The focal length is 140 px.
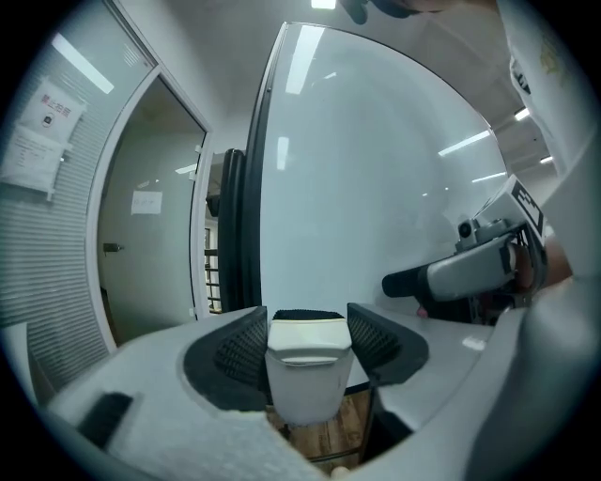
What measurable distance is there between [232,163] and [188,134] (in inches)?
64.94

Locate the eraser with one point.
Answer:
(305, 371)

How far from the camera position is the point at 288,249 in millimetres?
141

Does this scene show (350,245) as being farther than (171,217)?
No

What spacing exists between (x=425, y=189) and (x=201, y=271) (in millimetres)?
1654

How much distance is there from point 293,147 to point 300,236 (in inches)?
3.99

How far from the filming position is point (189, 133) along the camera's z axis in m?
0.97

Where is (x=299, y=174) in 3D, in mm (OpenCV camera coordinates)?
(-4, -70, 143)

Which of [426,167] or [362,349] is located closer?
[362,349]

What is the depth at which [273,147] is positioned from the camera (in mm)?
139

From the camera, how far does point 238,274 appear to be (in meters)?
0.12

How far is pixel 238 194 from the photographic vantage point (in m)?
0.12

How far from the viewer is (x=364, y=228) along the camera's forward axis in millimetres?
150

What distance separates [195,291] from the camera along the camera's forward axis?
1185 millimetres

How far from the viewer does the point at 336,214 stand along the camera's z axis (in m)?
0.15

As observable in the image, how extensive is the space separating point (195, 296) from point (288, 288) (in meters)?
1.58

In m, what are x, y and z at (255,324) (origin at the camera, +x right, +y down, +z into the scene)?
(-0.027, 0.050, 0.074)

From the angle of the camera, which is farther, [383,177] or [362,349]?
[383,177]
